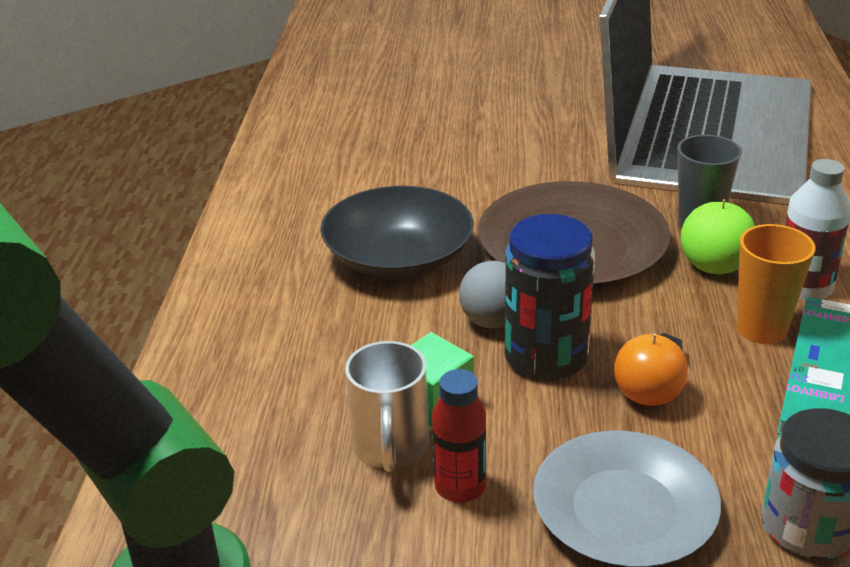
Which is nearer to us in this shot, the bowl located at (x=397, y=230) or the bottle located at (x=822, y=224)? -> bottle
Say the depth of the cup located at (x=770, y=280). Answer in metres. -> 1.03
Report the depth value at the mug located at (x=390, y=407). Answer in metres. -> 0.91
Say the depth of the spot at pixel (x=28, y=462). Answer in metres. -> 2.21
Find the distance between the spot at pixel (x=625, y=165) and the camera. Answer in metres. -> 1.35
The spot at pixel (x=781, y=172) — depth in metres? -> 1.32
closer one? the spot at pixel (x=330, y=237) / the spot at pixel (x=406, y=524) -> spot at pixel (x=406, y=524)
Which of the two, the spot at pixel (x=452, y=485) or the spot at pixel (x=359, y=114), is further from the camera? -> spot at pixel (x=359, y=114)
